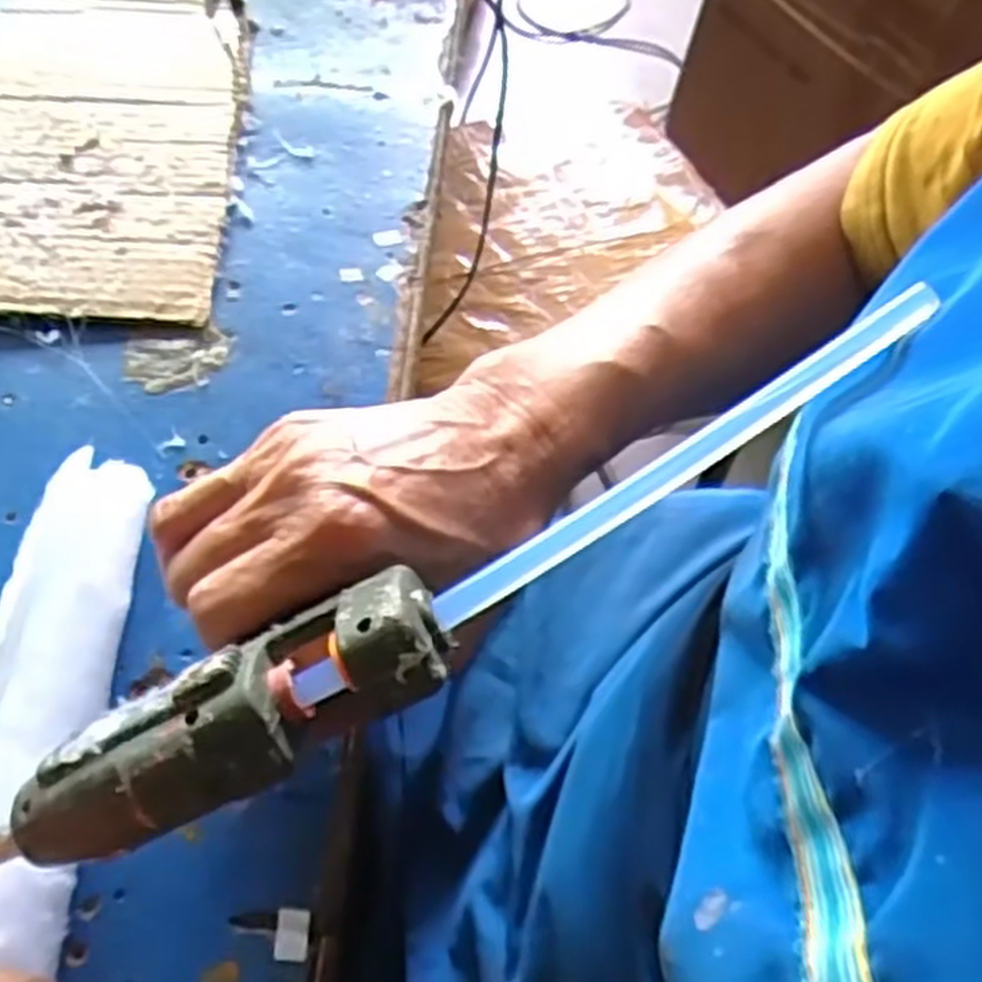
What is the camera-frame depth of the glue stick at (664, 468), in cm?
21.4
